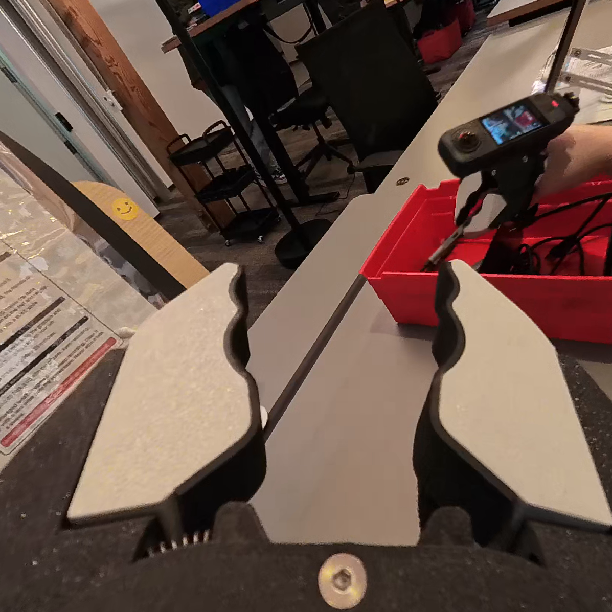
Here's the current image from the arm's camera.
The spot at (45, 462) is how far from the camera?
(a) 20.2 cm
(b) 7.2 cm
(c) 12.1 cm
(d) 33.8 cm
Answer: b
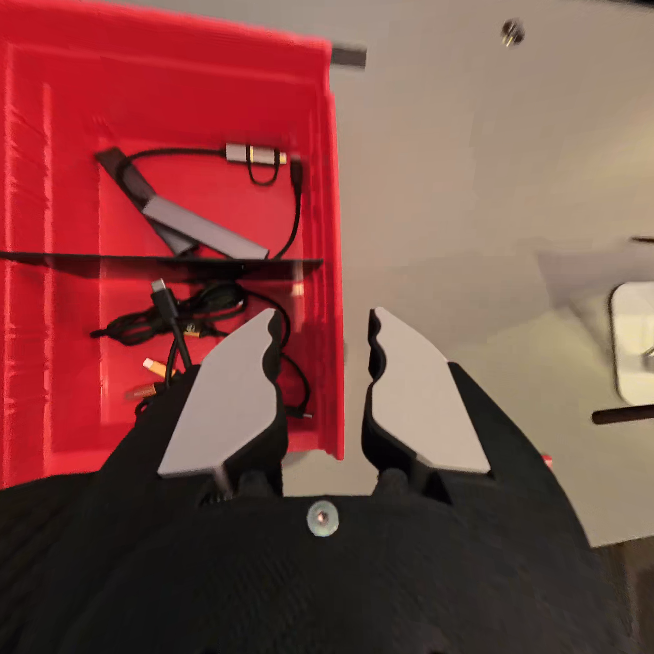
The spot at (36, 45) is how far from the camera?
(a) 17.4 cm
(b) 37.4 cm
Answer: a
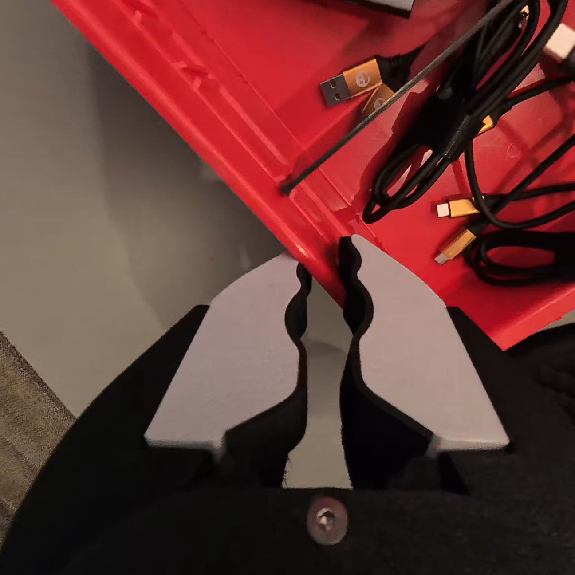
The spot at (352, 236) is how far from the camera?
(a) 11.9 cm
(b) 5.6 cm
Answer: a
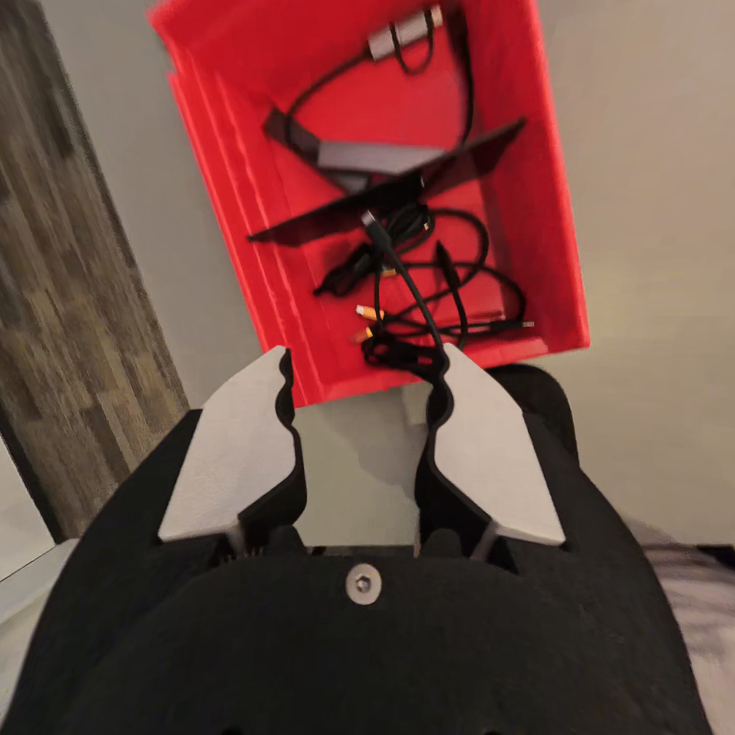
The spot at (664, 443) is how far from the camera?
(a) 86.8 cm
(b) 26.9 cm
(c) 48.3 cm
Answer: b
